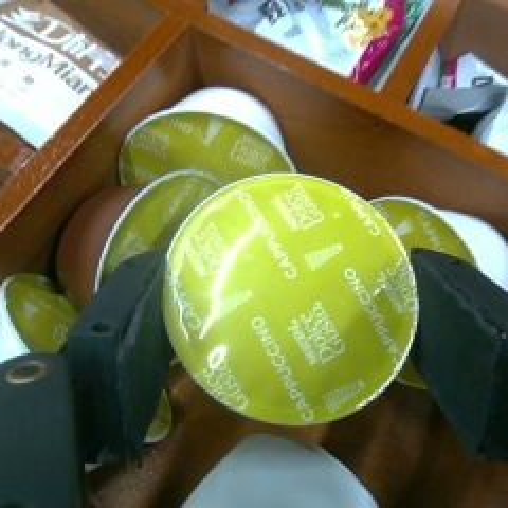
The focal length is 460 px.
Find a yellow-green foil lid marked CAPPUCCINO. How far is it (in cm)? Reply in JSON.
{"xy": [180, 140], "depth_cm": 12.2}
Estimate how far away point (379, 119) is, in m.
0.125
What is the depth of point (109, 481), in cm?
12.8
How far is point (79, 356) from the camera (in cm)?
6.8
